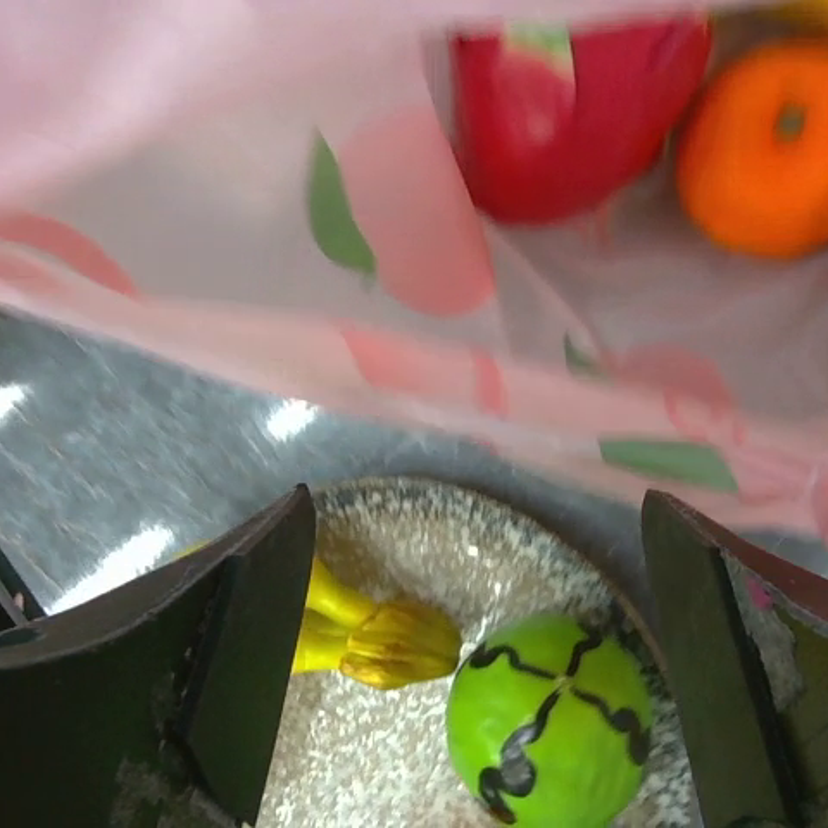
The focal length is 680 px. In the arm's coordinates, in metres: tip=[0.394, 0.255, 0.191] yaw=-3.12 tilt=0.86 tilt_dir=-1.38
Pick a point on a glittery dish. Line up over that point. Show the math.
Glittery dish: pixel (361, 754)
Where the gripper would land: (550, 453)
Offset right in the image ≈ -0.096 m
Offset up in the image ≈ -0.153 m
Image right, in the arm's axes = (cos(yaw), sin(yaw)) = (cos(-3.12), sin(-3.12)) = (-1.000, -0.022)
Image up, in the arm's axes = (-sin(yaw), cos(yaw)) = (0.022, -1.000)
Move = offset right × image right + offset up × image up = -0.096 × (-1.000, -0.022) + (-0.153) × (0.022, -1.000) = (0.093, 0.155) m
Target = tip + move = (0.394, 0.255) + (0.093, 0.155) = (0.487, 0.410) m
Length of the move = √(0.093² + 0.155²) = 0.181 m
Already lined up (within 0.02 m)? 0.181 ≥ 0.02, so no
